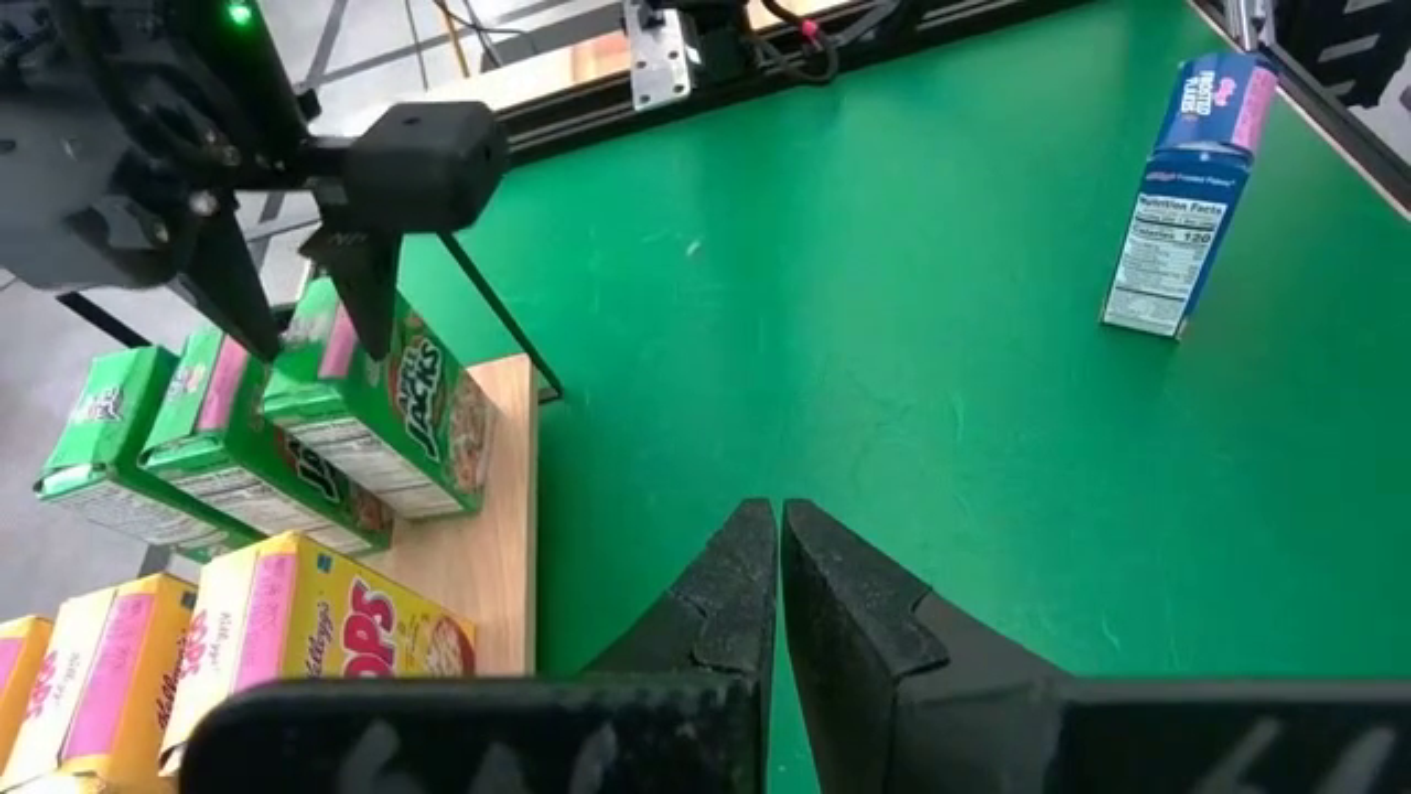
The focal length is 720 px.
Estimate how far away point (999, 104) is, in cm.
53.2
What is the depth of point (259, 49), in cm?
22.9
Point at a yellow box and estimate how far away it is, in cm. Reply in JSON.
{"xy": [104, 687], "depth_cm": 23.9}
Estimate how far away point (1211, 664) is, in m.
0.311
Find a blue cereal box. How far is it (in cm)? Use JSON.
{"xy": [1207, 142], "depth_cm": 30.8}
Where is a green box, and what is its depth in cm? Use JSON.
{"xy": [95, 481], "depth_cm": 30.1}
